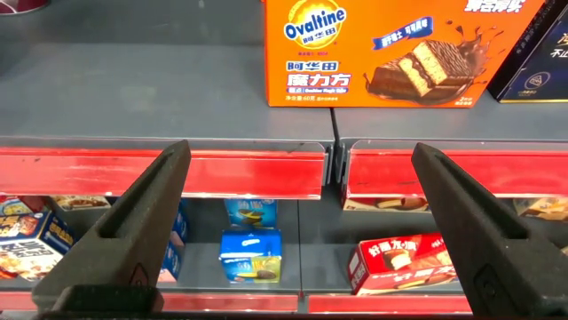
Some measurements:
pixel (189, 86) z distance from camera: 27 centimeters
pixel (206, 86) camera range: 27 centimeters
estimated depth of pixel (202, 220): 63 centimeters
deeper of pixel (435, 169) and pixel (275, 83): pixel (275, 83)
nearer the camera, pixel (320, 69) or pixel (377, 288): pixel (320, 69)
